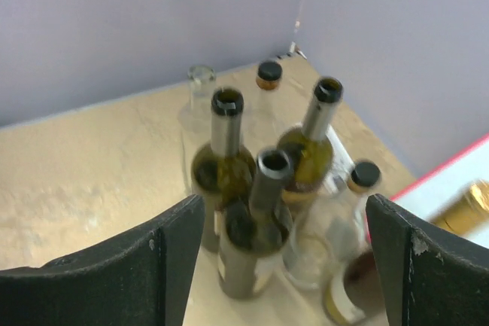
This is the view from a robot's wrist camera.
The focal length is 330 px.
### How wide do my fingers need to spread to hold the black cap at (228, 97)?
1.1 inches

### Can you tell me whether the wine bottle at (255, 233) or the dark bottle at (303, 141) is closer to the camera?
the wine bottle

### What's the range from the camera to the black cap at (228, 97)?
11.4 inches

